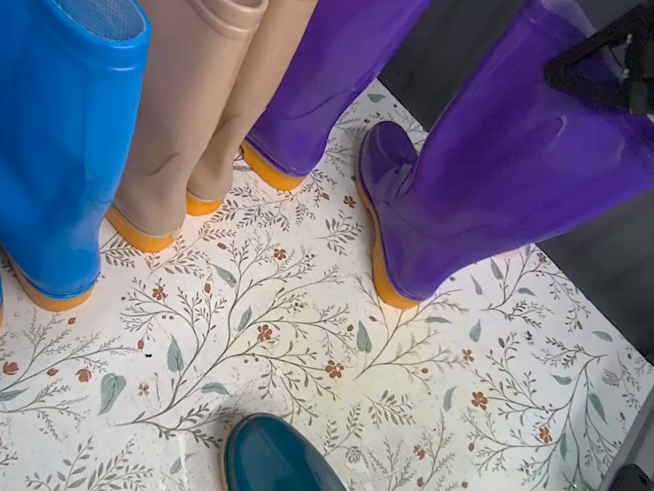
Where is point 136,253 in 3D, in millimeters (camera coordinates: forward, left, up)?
(447, 185, -8)

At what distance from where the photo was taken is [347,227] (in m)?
0.582

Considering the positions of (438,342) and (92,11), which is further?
(438,342)

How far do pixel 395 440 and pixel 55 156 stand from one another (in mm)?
368

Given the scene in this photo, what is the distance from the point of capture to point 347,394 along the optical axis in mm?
469

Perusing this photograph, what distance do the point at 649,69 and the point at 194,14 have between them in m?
0.283

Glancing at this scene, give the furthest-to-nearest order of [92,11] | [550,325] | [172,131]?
[550,325] → [172,131] → [92,11]

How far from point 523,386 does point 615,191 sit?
0.245 m

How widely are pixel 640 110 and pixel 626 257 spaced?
16.14 inches

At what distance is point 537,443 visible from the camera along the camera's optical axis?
536 millimetres

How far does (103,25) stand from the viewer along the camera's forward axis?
8.13 inches

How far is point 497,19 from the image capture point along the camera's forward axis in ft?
2.284

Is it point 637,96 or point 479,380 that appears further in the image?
point 479,380

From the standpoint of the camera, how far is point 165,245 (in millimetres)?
455

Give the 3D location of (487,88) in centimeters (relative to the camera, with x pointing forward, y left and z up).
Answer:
(45.4, -13.2, 12.5)

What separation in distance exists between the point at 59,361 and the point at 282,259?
0.237m

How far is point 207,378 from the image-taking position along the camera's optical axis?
416 mm

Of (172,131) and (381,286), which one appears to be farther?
(381,286)

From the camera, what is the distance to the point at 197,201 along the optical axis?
0.479 meters

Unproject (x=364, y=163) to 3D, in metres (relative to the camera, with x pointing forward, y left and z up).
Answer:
(0.613, -0.040, 0.092)

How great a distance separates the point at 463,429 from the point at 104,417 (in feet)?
1.117

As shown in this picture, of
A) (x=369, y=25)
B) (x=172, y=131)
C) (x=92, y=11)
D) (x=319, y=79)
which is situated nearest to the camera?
(x=92, y=11)

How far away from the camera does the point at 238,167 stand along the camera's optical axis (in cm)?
55.9
